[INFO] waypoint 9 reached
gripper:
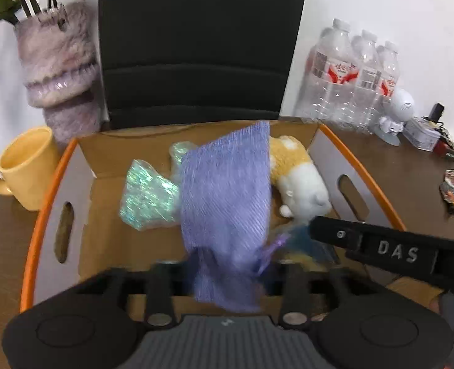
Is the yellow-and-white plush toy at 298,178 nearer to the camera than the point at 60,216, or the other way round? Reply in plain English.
The point at 60,216 is closer to the camera.
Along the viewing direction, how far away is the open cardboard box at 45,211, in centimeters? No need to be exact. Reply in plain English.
I'd say 15 cm.
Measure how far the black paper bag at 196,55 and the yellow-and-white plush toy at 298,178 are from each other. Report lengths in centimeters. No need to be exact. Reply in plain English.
Roughly 20 cm in a straight line.
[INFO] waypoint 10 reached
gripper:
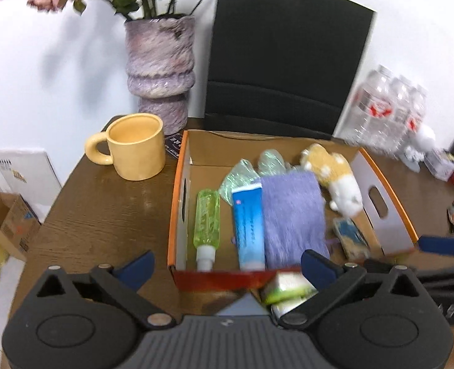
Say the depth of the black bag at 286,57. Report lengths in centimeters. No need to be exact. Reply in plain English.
Close to 33 cm.
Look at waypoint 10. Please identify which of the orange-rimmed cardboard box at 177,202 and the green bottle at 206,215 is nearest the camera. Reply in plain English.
Pretty sure it's the orange-rimmed cardboard box.
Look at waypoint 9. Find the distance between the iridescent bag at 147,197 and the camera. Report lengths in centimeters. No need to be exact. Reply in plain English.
Roughly 23 cm from the viewpoint.
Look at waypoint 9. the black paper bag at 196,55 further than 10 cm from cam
Yes.
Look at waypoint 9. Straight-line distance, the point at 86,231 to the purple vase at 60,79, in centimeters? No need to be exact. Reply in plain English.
Straight line: 21 cm.
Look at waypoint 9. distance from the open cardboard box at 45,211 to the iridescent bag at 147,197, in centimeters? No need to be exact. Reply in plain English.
Estimated: 11 cm.
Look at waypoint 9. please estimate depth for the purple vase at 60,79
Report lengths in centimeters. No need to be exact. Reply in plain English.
Around 24 cm.
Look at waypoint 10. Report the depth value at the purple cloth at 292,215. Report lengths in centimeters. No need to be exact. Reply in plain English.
It's about 29 cm away.
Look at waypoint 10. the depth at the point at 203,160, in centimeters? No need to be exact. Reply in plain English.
The camera is 39 cm from the point at 203,160.
